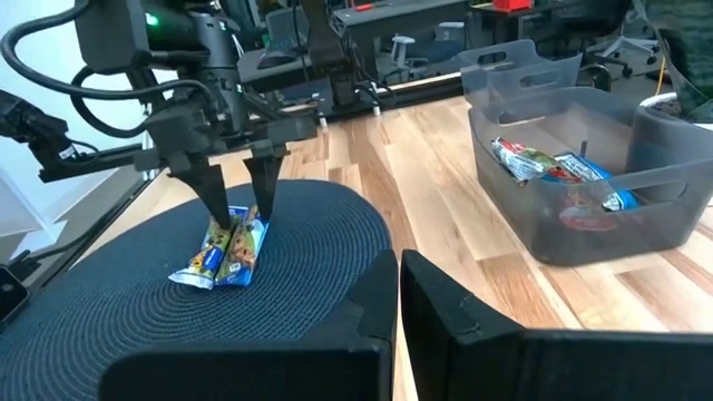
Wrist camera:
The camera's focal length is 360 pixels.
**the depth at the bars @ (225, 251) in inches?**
Close to 14.6 in.

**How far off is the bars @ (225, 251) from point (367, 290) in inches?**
Looks like 13.0 in.

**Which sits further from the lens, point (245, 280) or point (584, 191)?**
Probably point (245, 280).

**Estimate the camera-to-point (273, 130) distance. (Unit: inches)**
That's 13.2 in.

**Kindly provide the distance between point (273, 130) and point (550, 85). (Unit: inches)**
Just about 17.1 in.

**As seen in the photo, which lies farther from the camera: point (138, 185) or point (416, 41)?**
My answer is point (416, 41).

